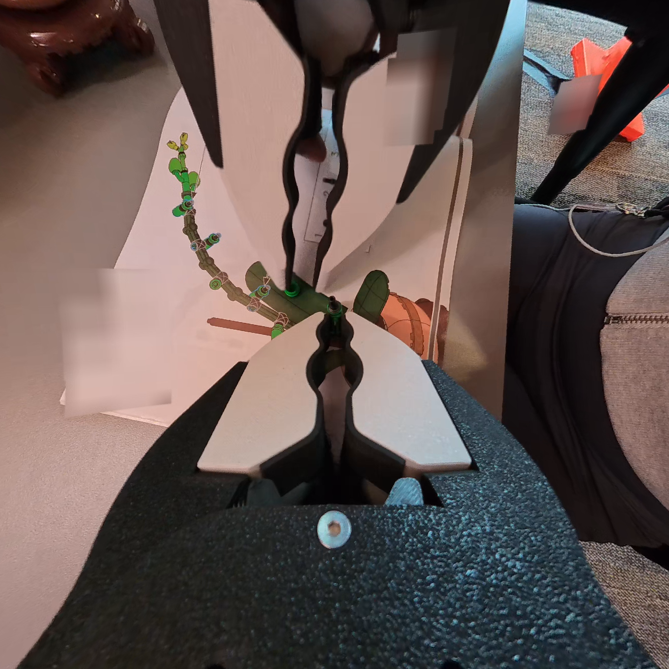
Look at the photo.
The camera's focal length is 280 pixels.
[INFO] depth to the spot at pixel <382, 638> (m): 0.04
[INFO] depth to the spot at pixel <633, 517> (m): 0.24
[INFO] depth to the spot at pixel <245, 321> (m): 0.15
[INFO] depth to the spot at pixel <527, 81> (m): 1.08
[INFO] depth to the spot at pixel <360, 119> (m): 0.09
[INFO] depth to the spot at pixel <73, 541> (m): 0.12
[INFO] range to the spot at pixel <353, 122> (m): 0.09
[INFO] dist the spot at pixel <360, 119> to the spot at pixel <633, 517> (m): 0.36
